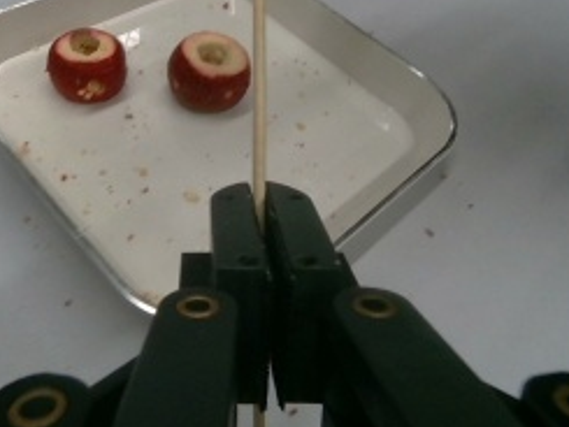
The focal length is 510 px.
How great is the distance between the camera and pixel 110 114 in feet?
0.593

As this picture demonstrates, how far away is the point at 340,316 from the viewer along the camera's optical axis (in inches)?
2.73

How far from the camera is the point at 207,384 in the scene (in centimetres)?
5.6

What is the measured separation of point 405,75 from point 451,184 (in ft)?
0.159

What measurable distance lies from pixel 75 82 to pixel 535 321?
17.7 cm

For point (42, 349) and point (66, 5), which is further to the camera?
point (66, 5)

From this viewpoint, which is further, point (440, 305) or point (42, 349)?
point (440, 305)

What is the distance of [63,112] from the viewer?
0.176 meters

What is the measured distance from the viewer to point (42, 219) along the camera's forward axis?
0.504ft

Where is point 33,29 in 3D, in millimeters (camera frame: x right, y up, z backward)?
(-100, 74, -187)

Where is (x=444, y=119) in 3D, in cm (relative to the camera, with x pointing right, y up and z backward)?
(6.0, 3.6, -20.4)

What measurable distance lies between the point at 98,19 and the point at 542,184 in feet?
0.649

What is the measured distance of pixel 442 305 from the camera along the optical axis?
17.6 centimetres

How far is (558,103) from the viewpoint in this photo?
257mm

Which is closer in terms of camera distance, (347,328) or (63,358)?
(347,328)

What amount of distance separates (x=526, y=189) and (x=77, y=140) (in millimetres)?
176

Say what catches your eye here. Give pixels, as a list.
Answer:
- thin pale wooden skewer (258,59)

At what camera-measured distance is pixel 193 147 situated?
0.182 metres
